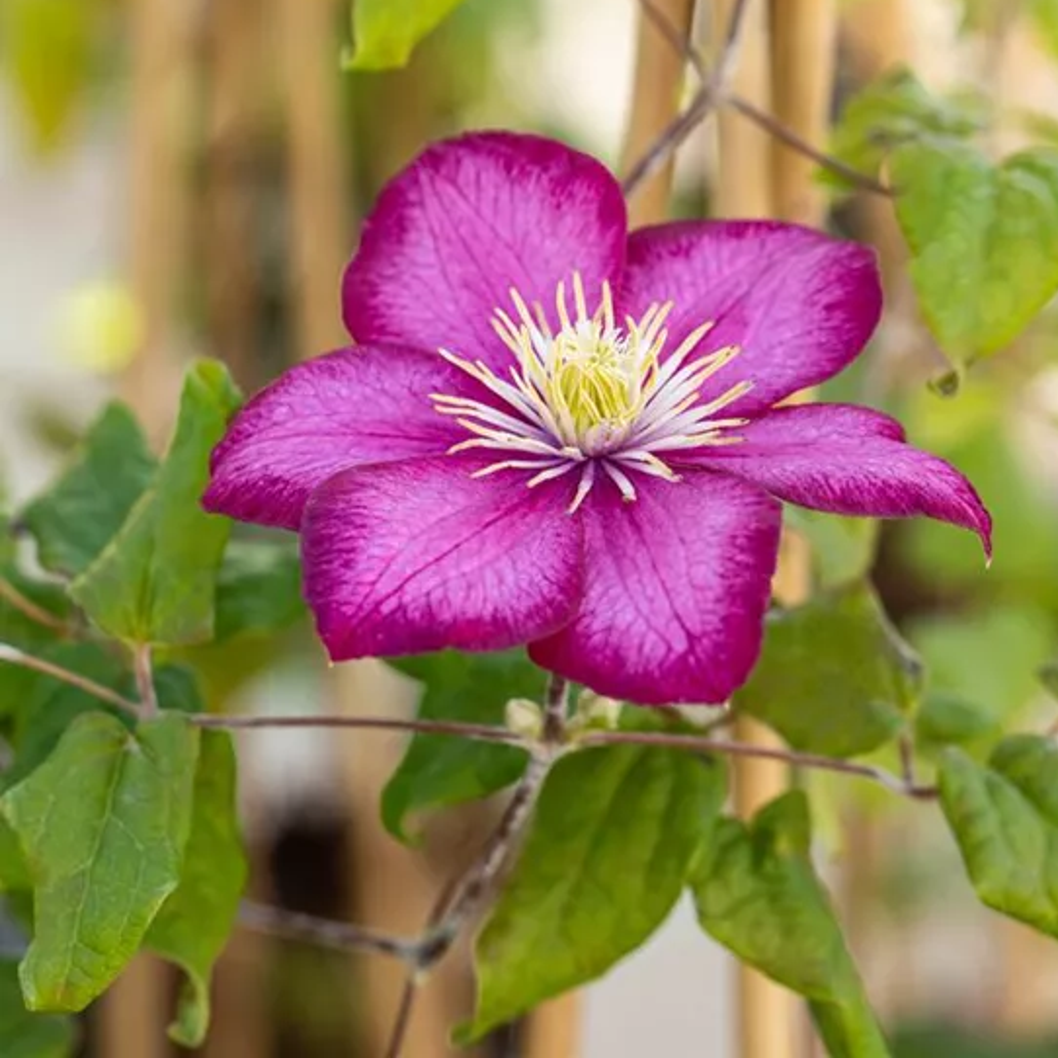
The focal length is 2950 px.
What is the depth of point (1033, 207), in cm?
50.8
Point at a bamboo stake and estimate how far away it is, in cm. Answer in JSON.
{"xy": [805, 36], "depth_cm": 58.0}
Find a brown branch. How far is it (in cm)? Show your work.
Location: (758, 752)
Endpoints: (586, 732), (934, 791)
Size in pixels = √((934 − 586)² + (791 − 732)²) = 353 px
Real size ≈ 6.0 cm
Distance from the camera = focal length × real size / size in pixels = 2950 × 6.0 / 353 = 50.1 cm
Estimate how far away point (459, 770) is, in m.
0.52
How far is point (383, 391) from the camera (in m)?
0.48
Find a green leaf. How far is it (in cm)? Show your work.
Location: (205, 889)
Endpoints: (186, 1045), (225, 732)
Size in pixels = √((225 − 186)² + (1045 − 732)²) = 315 px
Real size ≈ 5.5 cm
Distance from the camera = focal length × real size / size in pixels = 2950 × 5.5 / 315 = 51.5 cm
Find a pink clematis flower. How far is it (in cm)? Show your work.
Location: (569, 426)
Endpoints: (217, 449), (943, 461)
Size in pixels = √((943 − 217)² + (461 − 449)²) = 726 px
Real size ≈ 11.7 cm
Distance from the camera = focal length × real size / size in pixels = 2950 × 11.7 / 726 = 47.5 cm
